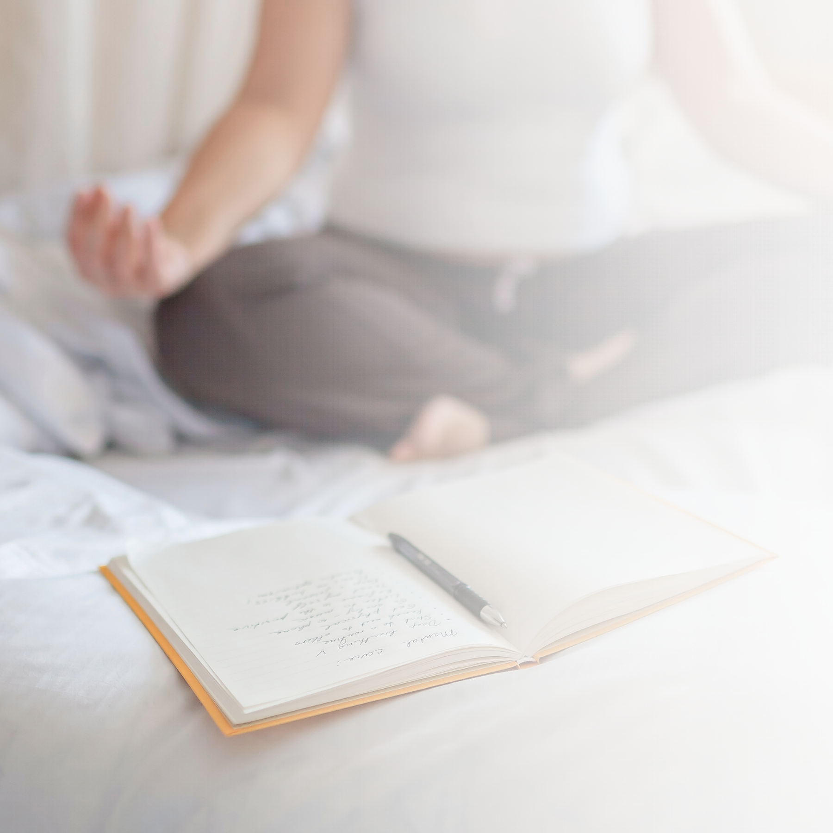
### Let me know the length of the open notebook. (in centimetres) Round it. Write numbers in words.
Twenty-nine centimetres

